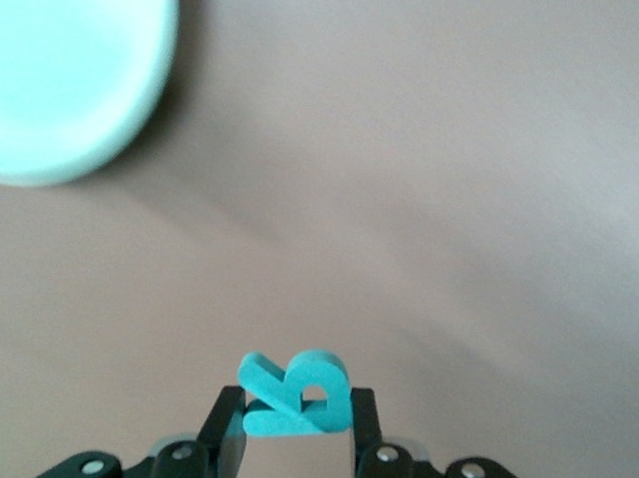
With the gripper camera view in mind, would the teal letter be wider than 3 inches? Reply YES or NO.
NO
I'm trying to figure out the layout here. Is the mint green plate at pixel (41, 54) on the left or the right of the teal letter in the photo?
left
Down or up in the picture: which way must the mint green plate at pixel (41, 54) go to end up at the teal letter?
down
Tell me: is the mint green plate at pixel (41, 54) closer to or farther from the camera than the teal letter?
farther
